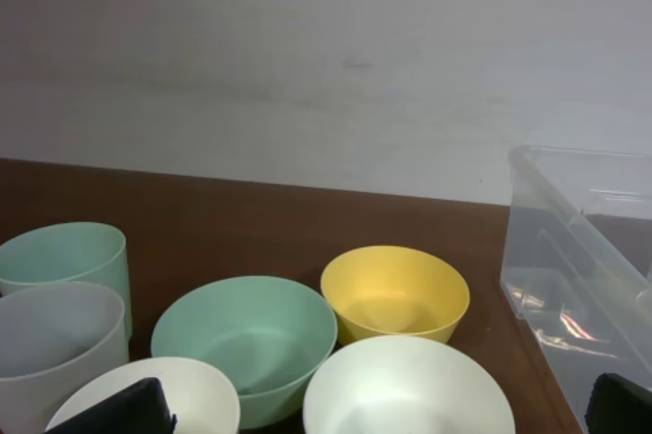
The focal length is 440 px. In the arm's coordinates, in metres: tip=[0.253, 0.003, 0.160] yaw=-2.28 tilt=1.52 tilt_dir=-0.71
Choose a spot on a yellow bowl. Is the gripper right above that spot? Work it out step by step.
Yellow bowl: pixel (397, 292)
Going straight down, the gripper lands: below the image
Offset right in the image ~ 0.027 m
Offset up in the image ~ 0.268 m
Image right, in the arm's axes = (cos(yaw), sin(yaw)) = (cos(-2.28), sin(-2.28)) = (-0.651, -0.759)
Image up, in the arm's axes = (-sin(yaw), cos(yaw)) = (0.759, -0.651)
Move = offset right * image right + offset up * image up = 0.027 * (-0.651, -0.759) + 0.268 * (0.759, -0.651) = (0.186, -0.195) m
Goal = tip + move = (0.253, 0.003) + (0.186, -0.195) = (0.439, -0.192) m
Distance to move = sqrt(0.186**2 + (-0.195)**2) = 0.269 m
Lined up (within 0.02 m)? 0.269 >= 0.02, so no
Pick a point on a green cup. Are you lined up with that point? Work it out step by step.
Green cup: pixel (65, 252)
Going straight down, the gripper lands: below the image
Offset right in the image ~ -0.217 m
Offset up in the image ~ 0.198 m
Image right, in the arm's axes = (cos(yaw), sin(yaw)) = (cos(-2.28), sin(-2.28)) = (-0.651, -0.759)
Image up, in the arm's axes = (-sin(yaw), cos(yaw)) = (0.759, -0.651)
Move = offset right * image right + offset up * image up = -0.217 * (-0.651, -0.759) + 0.198 * (0.759, -0.651) = (0.292, 0.036) m
Goal = tip + move = (0.253, 0.003) + (0.292, 0.036) = (0.545, 0.039) m
Distance to move = sqrt(0.292**2 + 0.036**2) = 0.294 m
Lined up (within 0.02 m)? 0.294 >= 0.02, so no
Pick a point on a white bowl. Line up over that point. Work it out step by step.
White bowl: pixel (411, 423)
Going straight down, the gripper lands: below the image
Offset right in the image ~ 0.035 m
Offset up in the image ~ 0.126 m
Image right, in the arm's axes = (cos(yaw), sin(yaw)) = (cos(-2.28), sin(-2.28)) = (-0.651, -0.759)
Image up, in the arm's axes = (-sin(yaw), cos(yaw)) = (0.759, -0.651)
Move = offset right * image right + offset up * image up = 0.035 * (-0.651, -0.759) + 0.126 * (0.759, -0.651) = (0.073, -0.109) m
Goal = tip + move = (0.253, 0.003) + (0.073, -0.109) = (0.326, -0.106) m
Distance to move = sqrt(0.073**2 + (-0.109)**2) = 0.131 m
Lined up to begin with (within 0.02 m)? 0.131 >= 0.02, so no
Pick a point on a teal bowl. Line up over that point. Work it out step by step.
Teal bowl: pixel (252, 325)
Going straight down, the gripper lands: below the image
Offset right in the image ~ -0.089 m
Offset up in the image ~ 0.205 m
Image right, in the arm's axes = (cos(yaw), sin(yaw)) = (cos(-2.28), sin(-2.28)) = (-0.651, -0.759)
Image up, in the arm's axes = (-sin(yaw), cos(yaw)) = (0.759, -0.651)
Move = offset right * image right + offset up * image up = -0.089 * (-0.651, -0.759) + 0.205 * (0.759, -0.651) = (0.214, -0.066) m
Goal = tip + move = (0.253, 0.003) + (0.214, -0.066) = (0.467, -0.063) m
Distance to move = sqrt(0.214**2 + (-0.066)**2) = 0.224 m
Lined up to begin with (within 0.02 m)? 0.224 >= 0.02, so no
